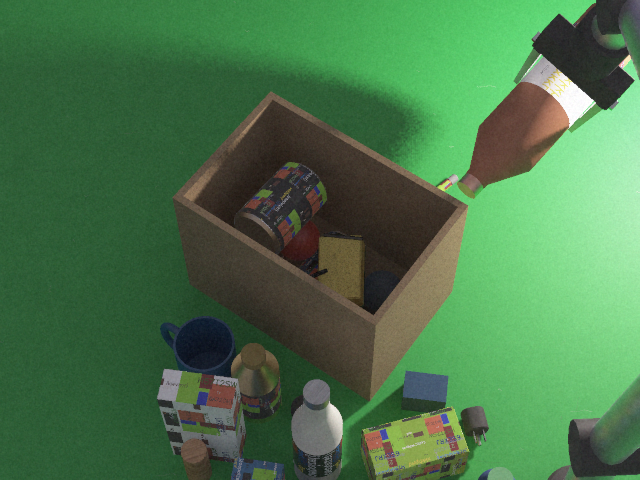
d(the box at pixel (415, 447), the bottle at pixel (258, 383)) = 21 centimeters
the box at pixel (415, 447) depth estimate = 145 centimeters
lens-to-bottle at pixel (258, 383) distance = 145 centimeters
nearer of the ball at pixel (379, 288) and pixel (440, 31) = the ball at pixel (379, 288)
pixel (13, 97) depth estimate = 182 centimeters
camera range to pixel (5, 435) = 154 centimeters
